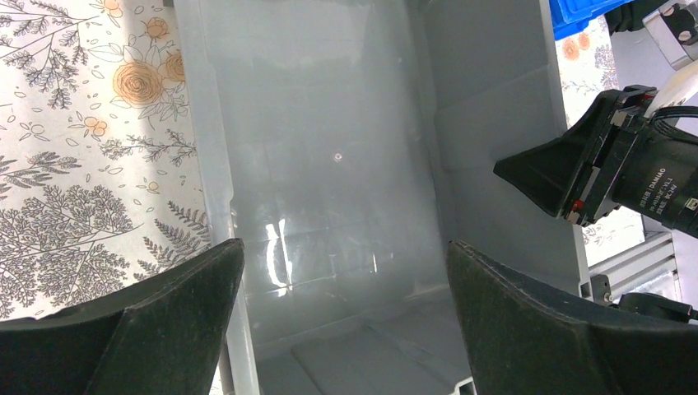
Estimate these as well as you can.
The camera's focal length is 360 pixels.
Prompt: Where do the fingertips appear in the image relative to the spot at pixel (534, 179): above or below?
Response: Below.

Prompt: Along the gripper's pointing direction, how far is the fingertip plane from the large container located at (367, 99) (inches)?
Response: 10.7 inches.

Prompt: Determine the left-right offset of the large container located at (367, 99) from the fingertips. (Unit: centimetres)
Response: 2.1 centimetres to the right.

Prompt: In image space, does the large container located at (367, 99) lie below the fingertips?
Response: No.

